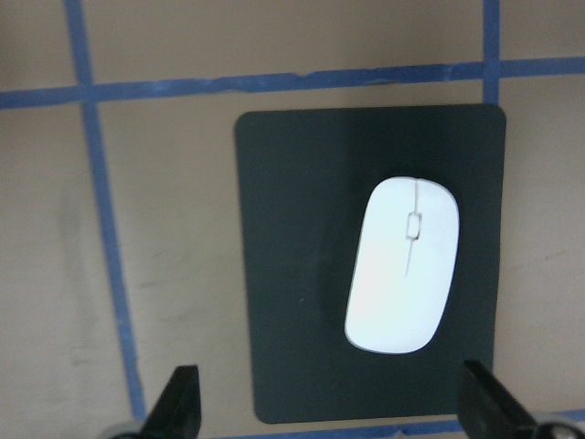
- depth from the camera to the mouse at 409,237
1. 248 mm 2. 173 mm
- 1.
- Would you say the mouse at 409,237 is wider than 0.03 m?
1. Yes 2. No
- 1.
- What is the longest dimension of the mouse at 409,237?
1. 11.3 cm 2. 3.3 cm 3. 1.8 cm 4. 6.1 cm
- 1.
